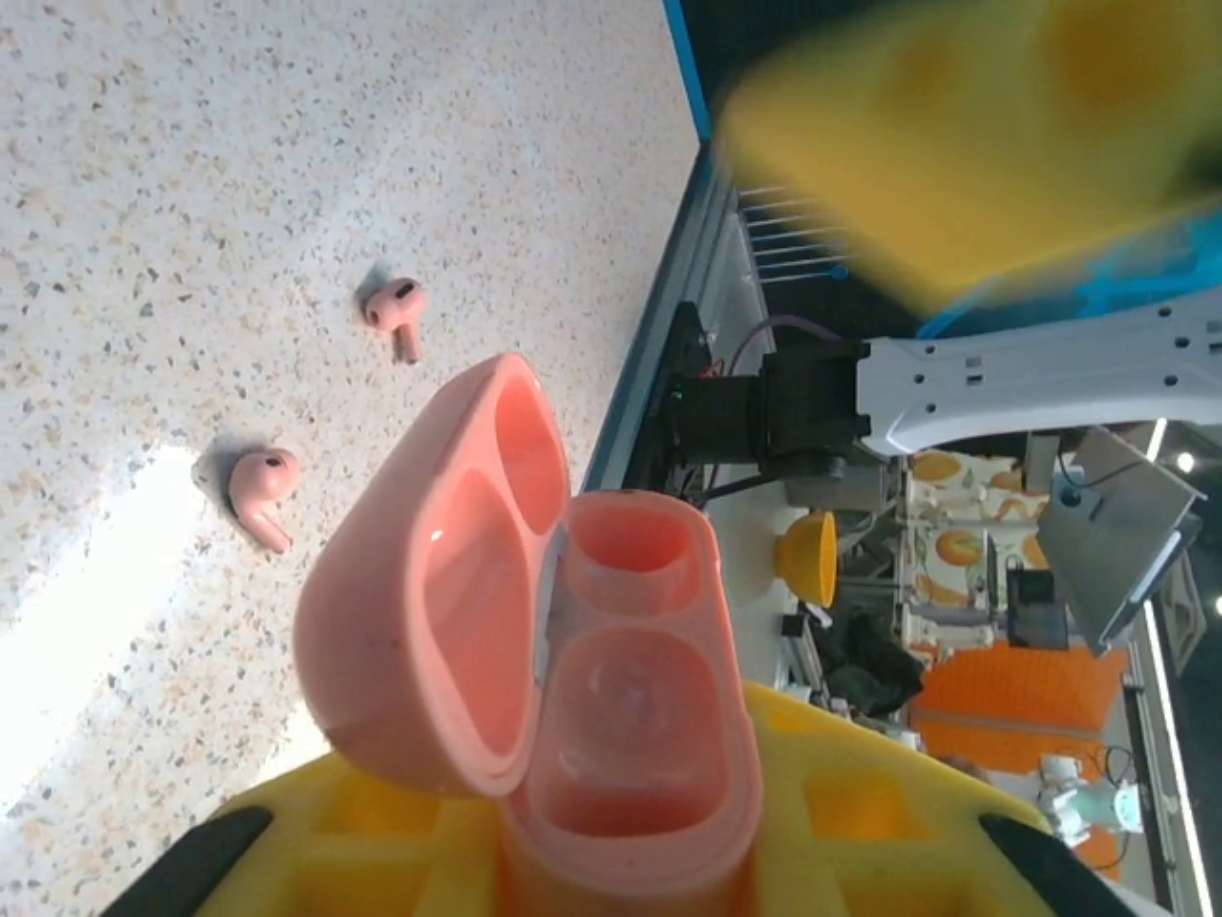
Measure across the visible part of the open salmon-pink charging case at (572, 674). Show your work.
Real span ≈ 3.9 cm
Opposite edges: (361, 497), (755, 827)
Apparent span = √((755 - 361)² + (827 - 497)²) = 514 px
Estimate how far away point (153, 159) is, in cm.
19.3
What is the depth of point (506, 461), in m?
0.085
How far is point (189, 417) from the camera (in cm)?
20.2
